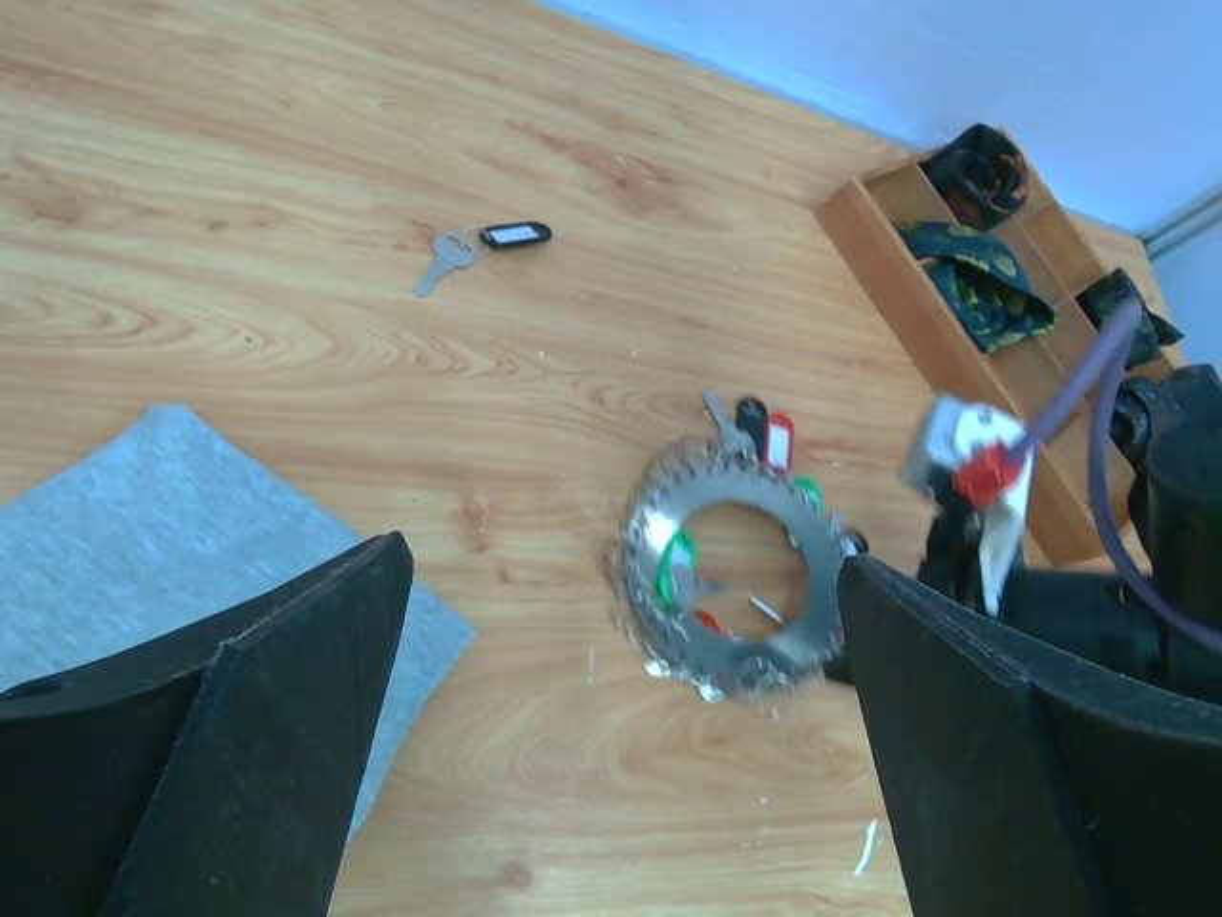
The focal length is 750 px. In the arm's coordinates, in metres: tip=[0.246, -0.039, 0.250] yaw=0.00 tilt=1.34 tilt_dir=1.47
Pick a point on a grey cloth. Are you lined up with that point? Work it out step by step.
Grey cloth: pixel (167, 530)
Spot straight below the gripper: (412, 699)
Error right in the picture ≈ -0.115 m
Error up in the picture ≈ 0.057 m
Picture right, in the arm's axes = (cos(yaw), sin(yaw)) = (cos(0.00), sin(0.00)) = (1.000, 0.000)
Picture up, in the arm's axes = (-sin(yaw), cos(yaw)) = (0.000, 1.000)
Move = error right * picture right + error up * picture up = -0.115 * (1.000, 0.000) + 0.057 * (0.000, 1.000) = (-0.115, 0.057) m
Goal = tip + move = (0.246, -0.039) + (-0.115, 0.057) = (0.131, 0.018) m
Length of the move = sqrt((-0.115)^2 + 0.057^2) = 0.128 m
Lined up (within 0.02 m)? 0.128 >= 0.02, so no
